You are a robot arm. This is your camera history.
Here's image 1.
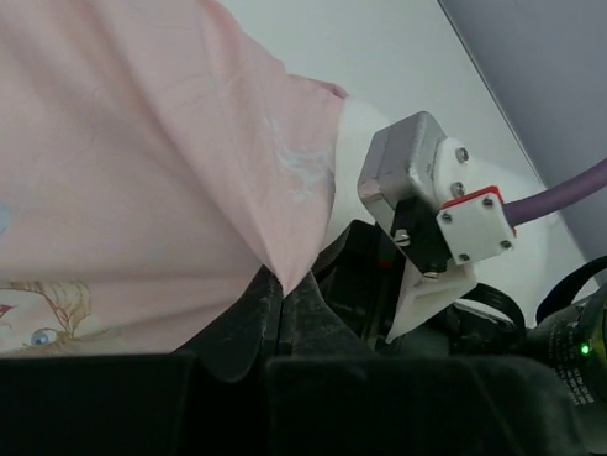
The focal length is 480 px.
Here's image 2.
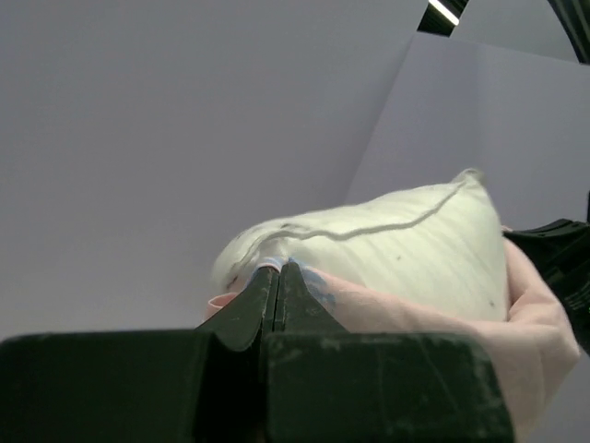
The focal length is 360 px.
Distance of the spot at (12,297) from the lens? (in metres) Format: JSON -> {"answer_m": 0.609}
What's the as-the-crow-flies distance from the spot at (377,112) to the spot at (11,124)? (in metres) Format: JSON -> {"answer_m": 0.746}
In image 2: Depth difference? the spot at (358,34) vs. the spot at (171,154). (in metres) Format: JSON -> {"answer_m": 0.110}
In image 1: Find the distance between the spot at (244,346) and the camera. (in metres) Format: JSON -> {"answer_m": 0.084}
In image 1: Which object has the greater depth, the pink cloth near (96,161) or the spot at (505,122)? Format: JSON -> {"answer": "spot at (505,122)"}
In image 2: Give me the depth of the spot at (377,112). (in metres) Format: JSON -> {"answer_m": 0.914}
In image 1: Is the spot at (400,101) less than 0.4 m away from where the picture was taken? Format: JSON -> {"answer": false}
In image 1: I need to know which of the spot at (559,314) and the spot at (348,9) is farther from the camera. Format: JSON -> {"answer": "spot at (348,9)"}
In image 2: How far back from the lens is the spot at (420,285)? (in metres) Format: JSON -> {"answer_m": 0.224}
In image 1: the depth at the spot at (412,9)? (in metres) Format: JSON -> {"answer_m": 0.699}
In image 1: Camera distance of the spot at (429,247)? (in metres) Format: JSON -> {"answer_m": 0.167}
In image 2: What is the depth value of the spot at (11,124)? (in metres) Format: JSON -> {"answer_m": 0.483}
